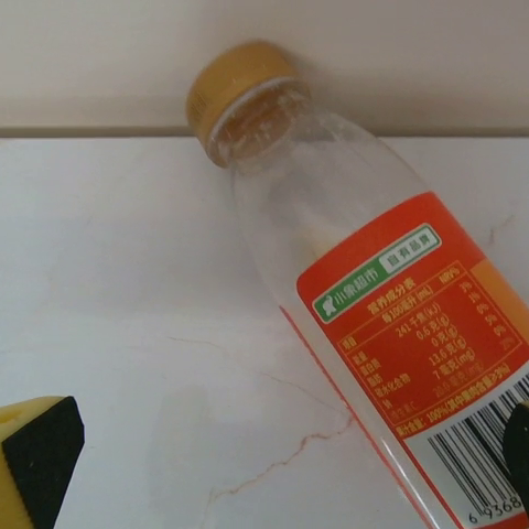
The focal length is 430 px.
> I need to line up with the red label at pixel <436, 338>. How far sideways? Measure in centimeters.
3.5 centimeters to the right
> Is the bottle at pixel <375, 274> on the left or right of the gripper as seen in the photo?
right
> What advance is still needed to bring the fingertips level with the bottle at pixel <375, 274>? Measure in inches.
~1.1 inches
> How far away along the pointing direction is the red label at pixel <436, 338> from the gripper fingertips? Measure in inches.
~0.7 inches
